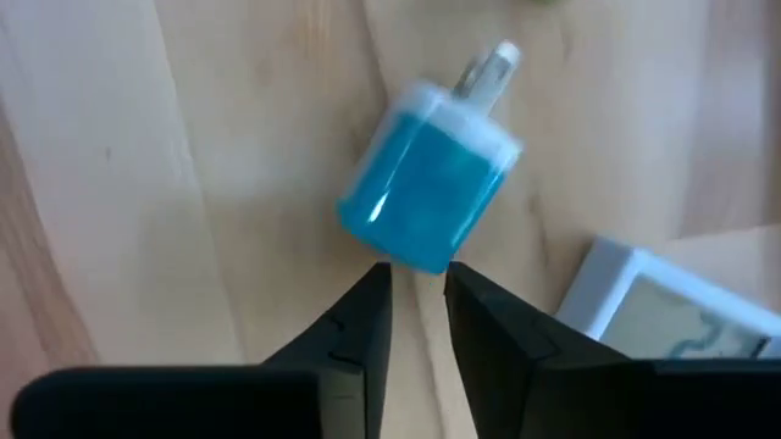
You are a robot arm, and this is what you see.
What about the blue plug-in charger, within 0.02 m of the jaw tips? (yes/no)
No.
